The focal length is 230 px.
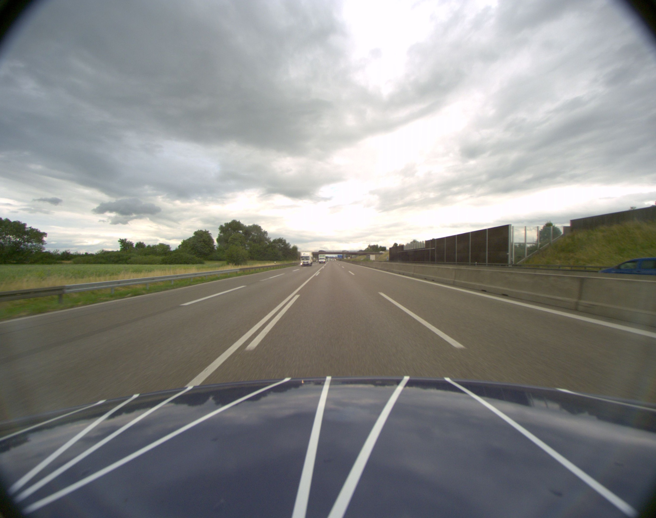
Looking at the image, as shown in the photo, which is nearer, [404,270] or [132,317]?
[132,317]

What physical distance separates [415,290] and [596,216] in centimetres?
4193

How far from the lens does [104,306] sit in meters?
9.13

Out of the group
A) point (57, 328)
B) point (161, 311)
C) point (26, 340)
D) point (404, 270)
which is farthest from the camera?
point (404, 270)

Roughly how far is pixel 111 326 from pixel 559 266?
38447 mm

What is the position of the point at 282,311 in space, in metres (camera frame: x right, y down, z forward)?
(-1.53, 1.61, 7.47)

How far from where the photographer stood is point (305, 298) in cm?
969

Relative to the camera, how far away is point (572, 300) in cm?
614

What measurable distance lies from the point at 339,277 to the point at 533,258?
35038 mm

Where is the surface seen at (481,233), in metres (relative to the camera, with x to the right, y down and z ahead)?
(27.87, -5.18, 42.21)

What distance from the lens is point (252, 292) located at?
12.2 metres

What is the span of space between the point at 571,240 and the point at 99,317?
50.8m

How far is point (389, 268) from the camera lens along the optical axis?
2578cm

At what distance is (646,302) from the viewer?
4.71 metres

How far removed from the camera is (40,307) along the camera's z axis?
9271 millimetres

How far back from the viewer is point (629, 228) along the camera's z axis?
28.1 meters

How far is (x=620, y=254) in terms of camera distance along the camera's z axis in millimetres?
26281

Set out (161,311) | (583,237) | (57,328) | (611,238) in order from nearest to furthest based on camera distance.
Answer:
(57,328) → (161,311) → (611,238) → (583,237)

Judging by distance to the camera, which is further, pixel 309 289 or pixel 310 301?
pixel 309 289

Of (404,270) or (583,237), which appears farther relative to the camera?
(583,237)

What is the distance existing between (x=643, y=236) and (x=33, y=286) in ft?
172

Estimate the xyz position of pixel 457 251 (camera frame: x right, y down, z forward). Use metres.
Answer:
(27.92, -2.29, 50.15)

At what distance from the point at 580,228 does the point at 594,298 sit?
44.6 meters
